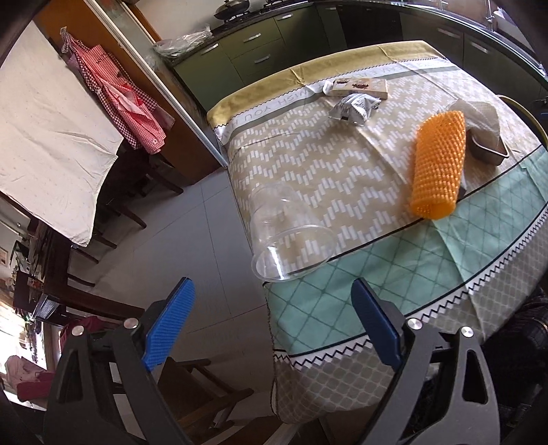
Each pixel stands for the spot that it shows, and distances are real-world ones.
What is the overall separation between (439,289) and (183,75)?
72.02 inches

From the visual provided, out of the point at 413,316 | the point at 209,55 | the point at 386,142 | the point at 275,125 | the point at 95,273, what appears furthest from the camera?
the point at 95,273

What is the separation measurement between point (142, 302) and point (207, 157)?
1141 millimetres

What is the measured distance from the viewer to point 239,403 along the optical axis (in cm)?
74.3

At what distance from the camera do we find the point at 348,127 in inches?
10.63

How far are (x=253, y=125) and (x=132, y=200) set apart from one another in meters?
2.077

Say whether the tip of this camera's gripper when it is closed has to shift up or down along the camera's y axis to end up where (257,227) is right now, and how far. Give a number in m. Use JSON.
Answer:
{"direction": "up", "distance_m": 0.031}

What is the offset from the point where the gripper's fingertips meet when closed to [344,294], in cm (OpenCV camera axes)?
(6.9, 3.2, 5.3)

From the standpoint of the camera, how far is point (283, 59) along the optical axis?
1.368 m

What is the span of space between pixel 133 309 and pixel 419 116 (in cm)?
161.0

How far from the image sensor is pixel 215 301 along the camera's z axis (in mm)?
1040

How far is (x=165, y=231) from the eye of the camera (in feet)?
4.668

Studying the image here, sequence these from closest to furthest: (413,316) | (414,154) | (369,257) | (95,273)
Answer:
(413,316) → (369,257) → (414,154) → (95,273)

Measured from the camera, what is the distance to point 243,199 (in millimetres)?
284

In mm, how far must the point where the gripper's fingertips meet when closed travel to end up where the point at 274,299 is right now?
87

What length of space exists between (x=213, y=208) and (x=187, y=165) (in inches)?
14.94

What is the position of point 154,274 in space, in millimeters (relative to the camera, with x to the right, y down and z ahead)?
(-833, 353, 1298)

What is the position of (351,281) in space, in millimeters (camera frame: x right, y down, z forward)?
(76, 55, 186)

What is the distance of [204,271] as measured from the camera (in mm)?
1143

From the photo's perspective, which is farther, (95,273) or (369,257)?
(95,273)

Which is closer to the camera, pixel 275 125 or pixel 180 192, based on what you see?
pixel 275 125

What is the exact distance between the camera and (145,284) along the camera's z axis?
1.296m

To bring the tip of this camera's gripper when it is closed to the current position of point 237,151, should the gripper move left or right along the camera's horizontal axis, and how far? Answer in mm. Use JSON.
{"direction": "left", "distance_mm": 57}

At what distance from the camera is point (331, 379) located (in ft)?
0.493

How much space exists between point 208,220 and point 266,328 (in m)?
0.755

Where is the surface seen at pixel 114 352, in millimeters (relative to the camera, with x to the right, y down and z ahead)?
(-59, 48, 51)
